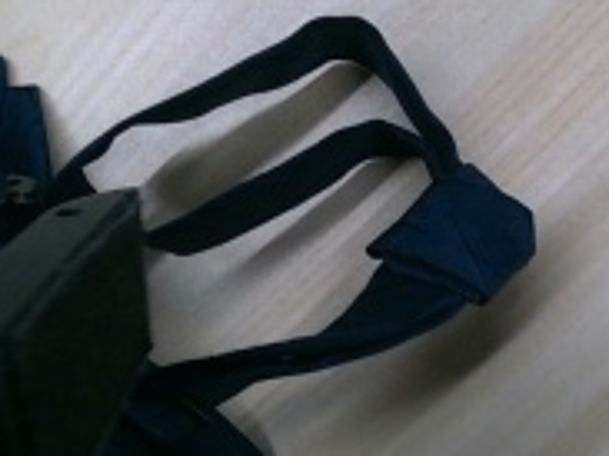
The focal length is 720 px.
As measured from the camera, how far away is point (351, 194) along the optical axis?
13.8cm

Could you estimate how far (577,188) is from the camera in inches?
5.09

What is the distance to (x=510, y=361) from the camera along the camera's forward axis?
0.130m

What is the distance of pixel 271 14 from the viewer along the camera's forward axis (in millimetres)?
144

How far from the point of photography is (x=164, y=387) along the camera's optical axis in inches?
4.40

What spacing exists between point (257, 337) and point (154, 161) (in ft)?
0.134

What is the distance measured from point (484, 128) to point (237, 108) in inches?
1.90

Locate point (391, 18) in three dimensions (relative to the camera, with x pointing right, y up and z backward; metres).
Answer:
(0.017, 0.041, -0.139)

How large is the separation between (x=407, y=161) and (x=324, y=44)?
1.06 inches

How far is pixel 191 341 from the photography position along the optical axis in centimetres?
14.3

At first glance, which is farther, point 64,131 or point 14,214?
point 64,131

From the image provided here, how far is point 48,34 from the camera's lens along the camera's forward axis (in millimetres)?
154

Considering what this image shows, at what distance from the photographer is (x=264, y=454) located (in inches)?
5.39

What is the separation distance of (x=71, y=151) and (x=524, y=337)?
0.317ft

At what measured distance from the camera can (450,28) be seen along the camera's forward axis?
137 mm

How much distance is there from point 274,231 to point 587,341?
0.203ft

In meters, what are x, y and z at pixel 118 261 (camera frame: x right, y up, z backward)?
(-0.023, -0.004, -0.092)

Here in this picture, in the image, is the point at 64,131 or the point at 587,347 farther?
the point at 64,131

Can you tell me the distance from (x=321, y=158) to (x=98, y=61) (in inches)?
2.06

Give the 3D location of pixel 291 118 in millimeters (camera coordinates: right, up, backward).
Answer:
(-2, 21, -142)
